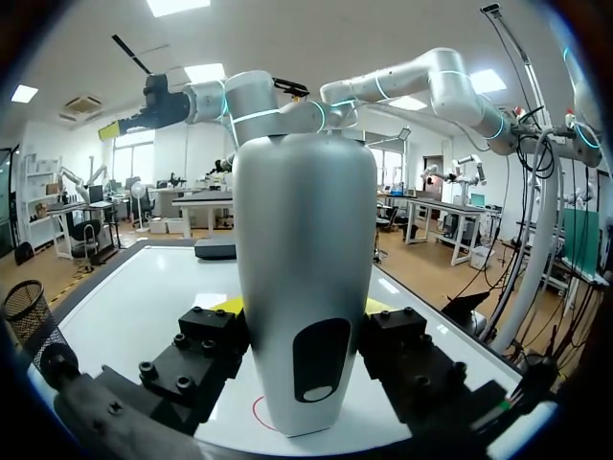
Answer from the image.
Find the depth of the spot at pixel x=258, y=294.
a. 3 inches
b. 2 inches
a. 3 inches

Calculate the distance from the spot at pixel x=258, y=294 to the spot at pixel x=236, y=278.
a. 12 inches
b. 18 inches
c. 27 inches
a. 12 inches

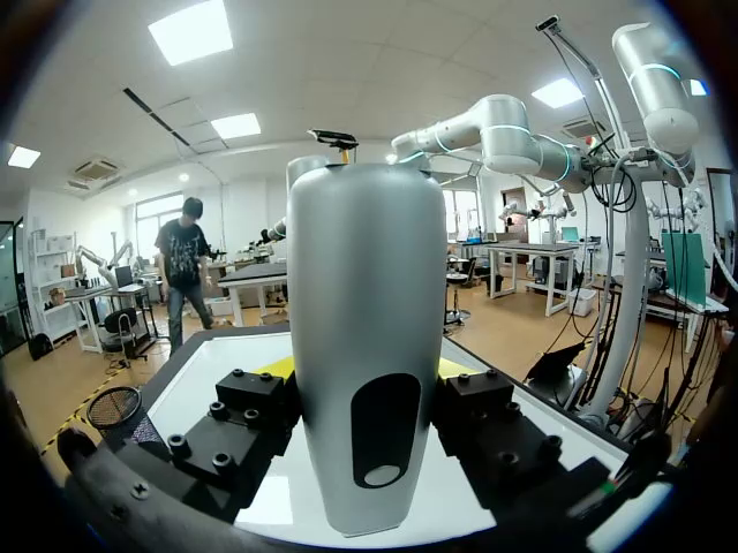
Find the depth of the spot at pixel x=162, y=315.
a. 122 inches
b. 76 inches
a. 122 inches

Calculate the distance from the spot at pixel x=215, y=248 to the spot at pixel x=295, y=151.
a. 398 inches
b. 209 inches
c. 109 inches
c. 109 inches

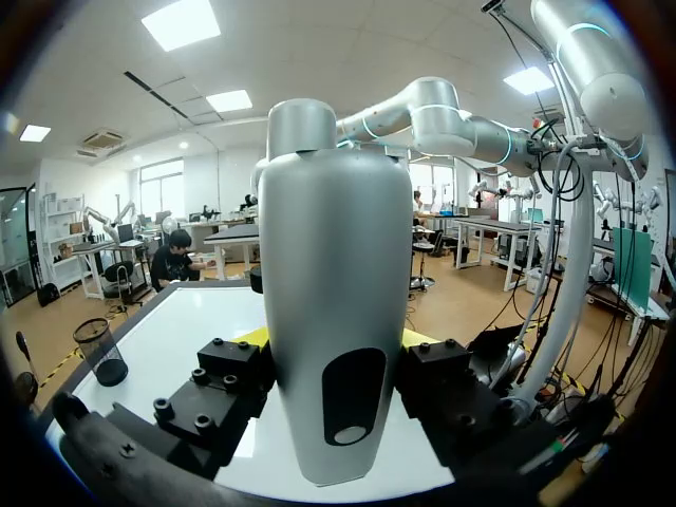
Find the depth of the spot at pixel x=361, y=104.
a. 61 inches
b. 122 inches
b. 122 inches

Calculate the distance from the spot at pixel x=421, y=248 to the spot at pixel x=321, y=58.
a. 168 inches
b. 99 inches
b. 99 inches

